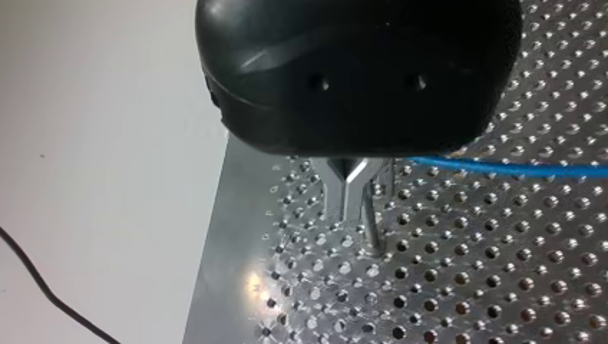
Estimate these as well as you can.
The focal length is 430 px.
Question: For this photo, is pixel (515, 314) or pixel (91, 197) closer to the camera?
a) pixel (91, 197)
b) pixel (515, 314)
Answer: b

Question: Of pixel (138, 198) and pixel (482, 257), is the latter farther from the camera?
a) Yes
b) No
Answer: b

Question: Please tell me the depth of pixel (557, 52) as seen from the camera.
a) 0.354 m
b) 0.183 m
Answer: a

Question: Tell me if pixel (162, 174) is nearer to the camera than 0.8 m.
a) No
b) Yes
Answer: b

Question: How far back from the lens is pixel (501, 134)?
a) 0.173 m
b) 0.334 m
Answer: b

